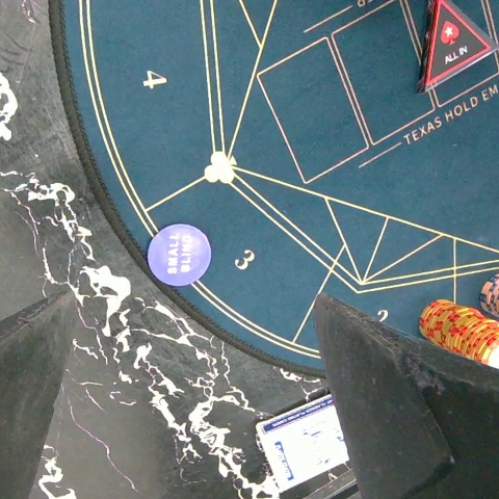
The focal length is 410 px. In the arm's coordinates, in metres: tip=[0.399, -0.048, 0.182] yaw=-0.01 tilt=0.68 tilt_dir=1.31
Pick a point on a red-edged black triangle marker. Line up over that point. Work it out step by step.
Red-edged black triangle marker: pixel (454, 42)
Where the gripper would land: (154, 232)
Error right in the picture: about 0.229 m
Error up in the picture: about 0.141 m
Picture right, in the arm's axes = (cos(yaw), sin(yaw)) = (cos(-0.01), sin(-0.01)) = (1.000, -0.010)
Picture up, in the arm's axes = (-sin(yaw), cos(yaw)) = (0.010, 1.000)
Move = error right * picture right + error up * picture up = 0.229 * (1.000, -0.010) + 0.141 * (0.010, 1.000) = (0.230, 0.139) m
Target = tip + move = (0.399, -0.048) + (0.230, 0.139) = (0.629, 0.091) m
Distance to move = sqrt(0.230^2 + 0.139^2) = 0.269 m
Lined up before the move (within 0.02 m)? 0.269 >= 0.02, so no
